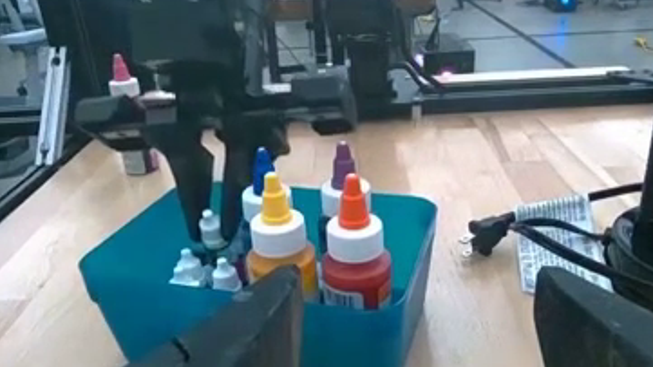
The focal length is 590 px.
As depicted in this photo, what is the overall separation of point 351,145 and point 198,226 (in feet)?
1.072

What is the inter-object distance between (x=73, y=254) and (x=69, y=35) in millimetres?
347

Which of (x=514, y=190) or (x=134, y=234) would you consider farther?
(x=514, y=190)

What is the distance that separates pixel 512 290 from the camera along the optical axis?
383 mm

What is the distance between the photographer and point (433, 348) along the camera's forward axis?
1.105 ft

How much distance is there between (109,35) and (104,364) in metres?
0.511

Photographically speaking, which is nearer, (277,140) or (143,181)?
(277,140)

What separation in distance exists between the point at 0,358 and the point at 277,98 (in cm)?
22.9

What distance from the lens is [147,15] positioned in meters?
0.329

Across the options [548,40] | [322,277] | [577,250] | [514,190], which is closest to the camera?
[322,277]

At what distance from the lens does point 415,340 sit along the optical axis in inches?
13.61

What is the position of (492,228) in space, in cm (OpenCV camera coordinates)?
(12.1, 3.3, 41.9)

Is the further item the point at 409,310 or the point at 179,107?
the point at 179,107

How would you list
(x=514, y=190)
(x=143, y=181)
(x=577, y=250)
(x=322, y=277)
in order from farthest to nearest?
1. (x=143, y=181)
2. (x=514, y=190)
3. (x=577, y=250)
4. (x=322, y=277)

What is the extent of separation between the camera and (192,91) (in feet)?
1.148

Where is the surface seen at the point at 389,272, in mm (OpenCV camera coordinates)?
(30, 42, 277)

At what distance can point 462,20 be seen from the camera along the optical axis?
3816 mm

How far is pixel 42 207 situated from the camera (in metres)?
0.575

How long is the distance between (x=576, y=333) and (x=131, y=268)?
31.3cm

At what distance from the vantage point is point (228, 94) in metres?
0.355

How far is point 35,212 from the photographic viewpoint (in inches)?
22.18

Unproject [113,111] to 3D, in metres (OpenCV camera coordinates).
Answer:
(-0.133, -0.045, 0.380)

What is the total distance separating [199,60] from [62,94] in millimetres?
436
